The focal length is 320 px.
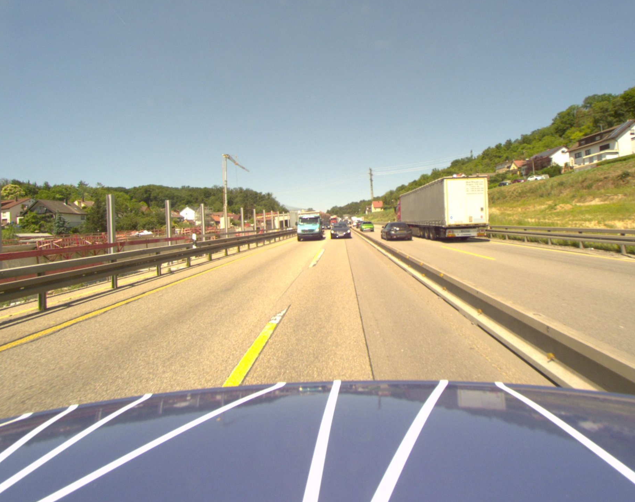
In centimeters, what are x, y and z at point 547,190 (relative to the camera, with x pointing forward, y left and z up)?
(5659, -4408, 1154)

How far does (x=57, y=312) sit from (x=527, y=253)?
51.3 ft

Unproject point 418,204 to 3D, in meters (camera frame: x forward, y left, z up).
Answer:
(24.17, -8.09, 3.67)

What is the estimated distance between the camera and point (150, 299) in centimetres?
786

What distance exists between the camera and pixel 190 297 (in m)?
7.76

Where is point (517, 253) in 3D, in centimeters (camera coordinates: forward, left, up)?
(1330, -879, -8)

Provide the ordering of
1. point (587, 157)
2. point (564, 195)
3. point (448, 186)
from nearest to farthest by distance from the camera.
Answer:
point (448, 186), point (564, 195), point (587, 157)

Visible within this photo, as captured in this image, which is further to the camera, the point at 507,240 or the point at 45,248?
the point at 45,248

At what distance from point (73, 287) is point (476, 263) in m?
11.4

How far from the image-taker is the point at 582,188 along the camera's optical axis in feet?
158

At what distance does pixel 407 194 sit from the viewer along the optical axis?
2803 centimetres

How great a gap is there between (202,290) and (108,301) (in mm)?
2019

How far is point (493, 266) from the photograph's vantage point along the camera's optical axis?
32.5 feet

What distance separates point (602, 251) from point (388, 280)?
1000cm

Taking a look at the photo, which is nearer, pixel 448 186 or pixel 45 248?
pixel 448 186

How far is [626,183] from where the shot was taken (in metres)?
41.6

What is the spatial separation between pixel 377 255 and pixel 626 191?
154 feet

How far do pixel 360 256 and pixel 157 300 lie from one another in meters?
8.72

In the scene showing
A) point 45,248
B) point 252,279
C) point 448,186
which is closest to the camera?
point 252,279

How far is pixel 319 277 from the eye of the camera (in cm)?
954

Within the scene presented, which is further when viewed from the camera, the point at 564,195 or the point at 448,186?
the point at 564,195

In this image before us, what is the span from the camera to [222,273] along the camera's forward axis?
36.7 feet

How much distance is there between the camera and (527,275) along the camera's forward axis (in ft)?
27.2
